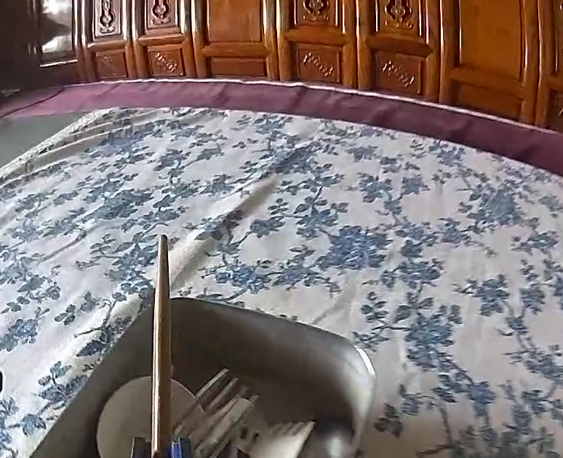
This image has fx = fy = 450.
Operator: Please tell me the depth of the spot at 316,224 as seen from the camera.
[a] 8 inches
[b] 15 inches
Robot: b
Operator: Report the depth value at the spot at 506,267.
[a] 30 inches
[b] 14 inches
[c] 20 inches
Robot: b
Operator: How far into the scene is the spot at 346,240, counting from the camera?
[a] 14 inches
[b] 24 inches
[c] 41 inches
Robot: a
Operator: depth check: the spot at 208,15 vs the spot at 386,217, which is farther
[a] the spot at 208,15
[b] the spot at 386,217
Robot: a
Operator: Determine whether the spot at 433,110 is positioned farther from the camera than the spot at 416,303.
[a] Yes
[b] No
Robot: a
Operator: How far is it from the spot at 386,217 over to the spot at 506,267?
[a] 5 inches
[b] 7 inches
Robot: a
